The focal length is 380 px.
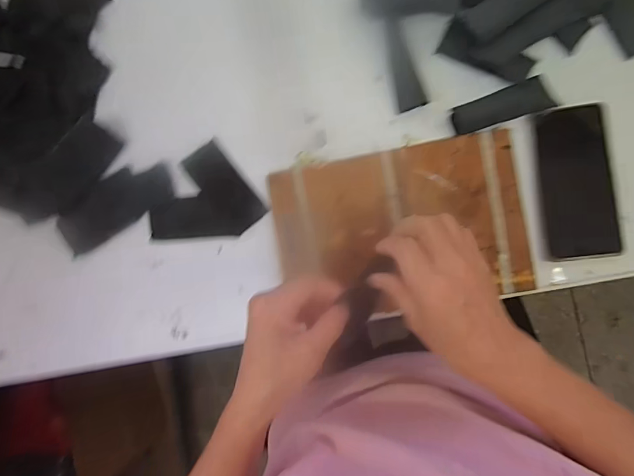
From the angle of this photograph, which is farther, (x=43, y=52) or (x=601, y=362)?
(x=601, y=362)

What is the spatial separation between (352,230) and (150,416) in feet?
3.089

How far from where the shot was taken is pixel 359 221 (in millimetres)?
429

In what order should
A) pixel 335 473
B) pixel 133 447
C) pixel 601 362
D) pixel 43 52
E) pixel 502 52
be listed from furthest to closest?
pixel 601 362
pixel 133 447
pixel 43 52
pixel 502 52
pixel 335 473

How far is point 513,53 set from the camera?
1.328ft

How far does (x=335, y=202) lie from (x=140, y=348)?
31.0cm

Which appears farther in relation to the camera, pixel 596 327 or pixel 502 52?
pixel 596 327

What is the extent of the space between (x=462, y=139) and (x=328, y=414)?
0.320 metres

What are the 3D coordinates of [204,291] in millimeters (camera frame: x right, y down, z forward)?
(-139, 66, 469)

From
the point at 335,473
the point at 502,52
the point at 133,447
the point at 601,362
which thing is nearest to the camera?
the point at 335,473

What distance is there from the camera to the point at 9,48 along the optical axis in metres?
0.490

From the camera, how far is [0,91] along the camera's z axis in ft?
1.493

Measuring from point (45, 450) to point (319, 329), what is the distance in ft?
2.789

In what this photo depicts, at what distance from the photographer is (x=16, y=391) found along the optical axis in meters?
0.707

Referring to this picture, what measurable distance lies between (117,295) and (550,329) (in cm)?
115.5

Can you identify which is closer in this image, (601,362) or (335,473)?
(335,473)

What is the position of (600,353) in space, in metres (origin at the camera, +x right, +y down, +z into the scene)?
(0.832, 0.338, 1.107)

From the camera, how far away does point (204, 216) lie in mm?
472

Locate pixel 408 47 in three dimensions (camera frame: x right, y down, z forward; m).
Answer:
(0.104, -0.214, 0.435)

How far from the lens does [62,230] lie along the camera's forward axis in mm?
486

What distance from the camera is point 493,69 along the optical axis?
0.414 meters

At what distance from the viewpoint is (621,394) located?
3.539 ft

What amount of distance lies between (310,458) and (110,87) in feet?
1.617
